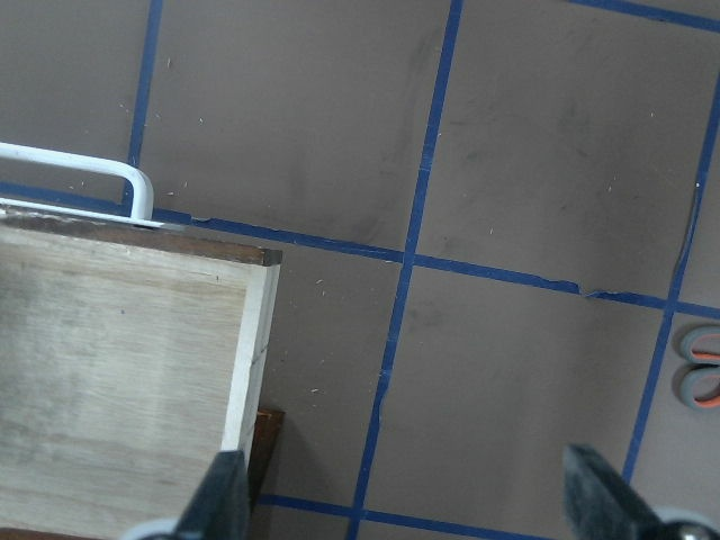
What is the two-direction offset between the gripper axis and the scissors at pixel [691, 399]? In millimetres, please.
Right 283mm, then down 90mm

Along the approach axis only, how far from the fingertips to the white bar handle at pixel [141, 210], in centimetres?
14.0cm

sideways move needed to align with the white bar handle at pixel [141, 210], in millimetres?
Left 137mm

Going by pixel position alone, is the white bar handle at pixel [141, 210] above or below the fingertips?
Above

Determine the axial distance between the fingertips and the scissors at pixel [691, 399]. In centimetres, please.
30.5cm

